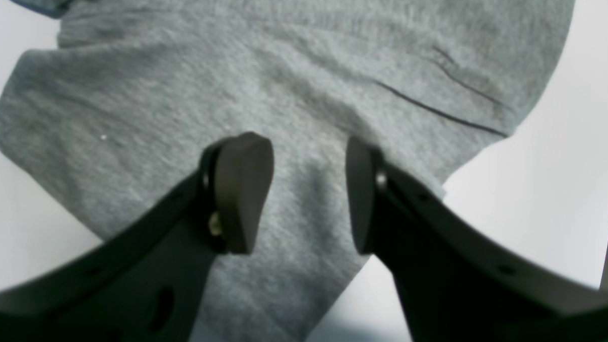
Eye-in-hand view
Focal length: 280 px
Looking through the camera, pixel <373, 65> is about 15 cm away.
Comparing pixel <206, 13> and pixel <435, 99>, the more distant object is pixel <435, 99>.
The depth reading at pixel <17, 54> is 12 cm.
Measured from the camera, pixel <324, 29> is 15 cm away.
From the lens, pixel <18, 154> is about 12 cm away.
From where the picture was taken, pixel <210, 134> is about 14 cm away.
